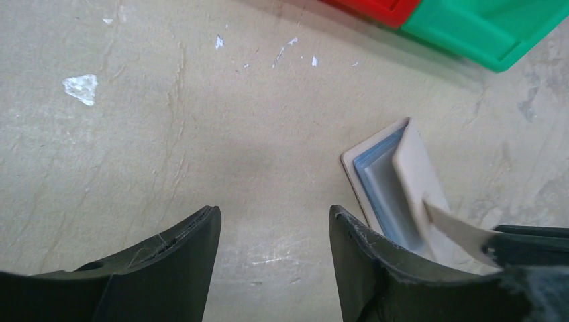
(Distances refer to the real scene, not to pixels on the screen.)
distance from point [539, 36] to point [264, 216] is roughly 264 millimeters
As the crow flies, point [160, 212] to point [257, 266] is 76 millimeters.
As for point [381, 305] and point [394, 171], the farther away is point [394, 171].
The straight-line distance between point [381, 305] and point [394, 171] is 189 millimeters.
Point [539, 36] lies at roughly 233 millimeters from the camera.
